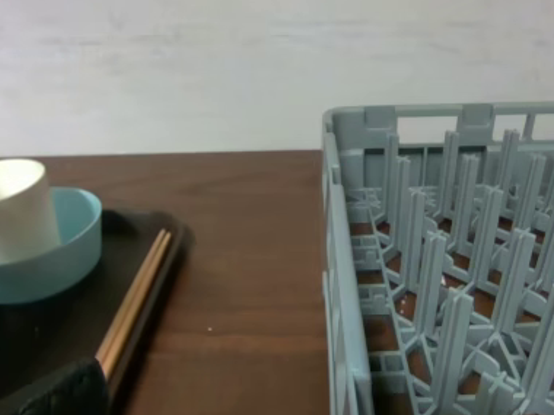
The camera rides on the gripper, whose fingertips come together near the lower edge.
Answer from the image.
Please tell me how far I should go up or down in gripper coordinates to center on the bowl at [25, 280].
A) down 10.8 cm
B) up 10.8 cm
A

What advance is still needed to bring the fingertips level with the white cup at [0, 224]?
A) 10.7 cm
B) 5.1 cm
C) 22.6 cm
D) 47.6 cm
C

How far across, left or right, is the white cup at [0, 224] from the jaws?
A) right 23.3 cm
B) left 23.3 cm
B

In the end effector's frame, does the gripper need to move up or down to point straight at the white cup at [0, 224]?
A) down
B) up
A

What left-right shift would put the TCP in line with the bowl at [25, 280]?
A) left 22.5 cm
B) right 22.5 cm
A

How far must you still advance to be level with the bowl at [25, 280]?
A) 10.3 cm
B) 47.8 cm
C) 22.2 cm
C

